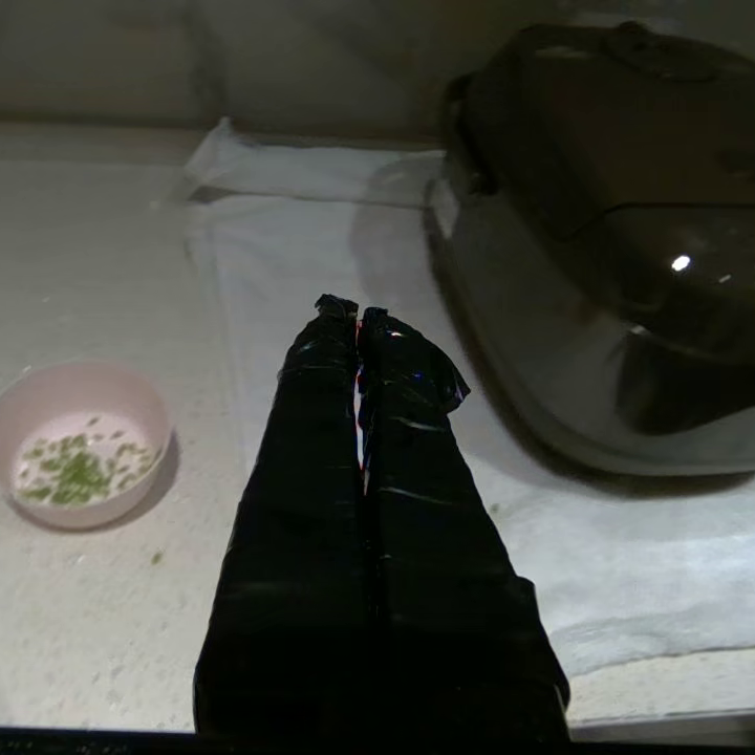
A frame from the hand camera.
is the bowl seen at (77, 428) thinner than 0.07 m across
No

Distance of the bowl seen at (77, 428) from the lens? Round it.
Roughly 50 cm

